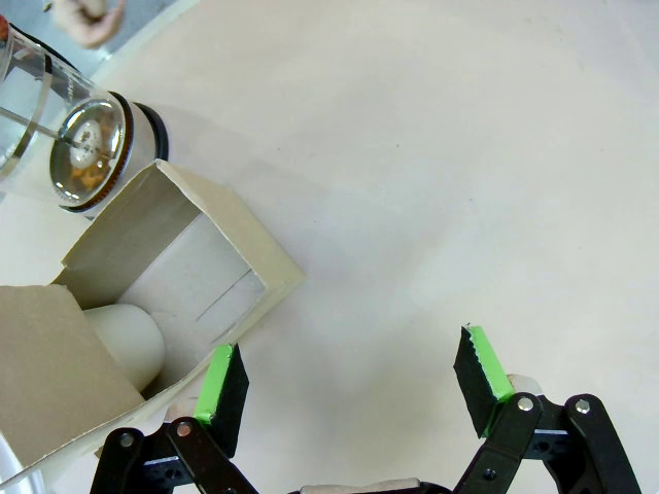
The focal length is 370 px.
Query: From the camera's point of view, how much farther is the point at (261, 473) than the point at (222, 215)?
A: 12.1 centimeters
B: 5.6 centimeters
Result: B
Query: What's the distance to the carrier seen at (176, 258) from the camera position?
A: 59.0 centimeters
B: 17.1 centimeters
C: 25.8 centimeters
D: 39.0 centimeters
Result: C
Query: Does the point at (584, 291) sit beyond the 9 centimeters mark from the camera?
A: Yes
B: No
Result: A
